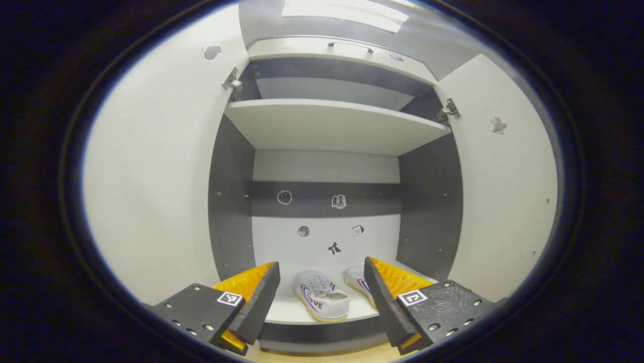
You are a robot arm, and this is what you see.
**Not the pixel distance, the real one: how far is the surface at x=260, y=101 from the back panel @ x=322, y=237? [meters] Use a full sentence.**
The back panel @ x=322, y=237 lies at a distance from the surface at x=260, y=101 of about 0.471 meters.

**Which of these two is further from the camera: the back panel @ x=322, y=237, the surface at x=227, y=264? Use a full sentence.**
Measured from the camera, the farther of the back panel @ x=322, y=237 and the surface at x=227, y=264 is the back panel @ x=322, y=237.

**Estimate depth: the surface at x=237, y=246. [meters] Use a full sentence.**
From where the picture was taken, the surface at x=237, y=246 is about 0.340 meters away.

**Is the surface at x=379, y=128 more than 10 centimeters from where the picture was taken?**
Yes

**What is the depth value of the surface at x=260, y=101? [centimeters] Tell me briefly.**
The surface at x=260, y=101 is at a depth of 24.7 centimeters.

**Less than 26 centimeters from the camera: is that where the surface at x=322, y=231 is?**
No

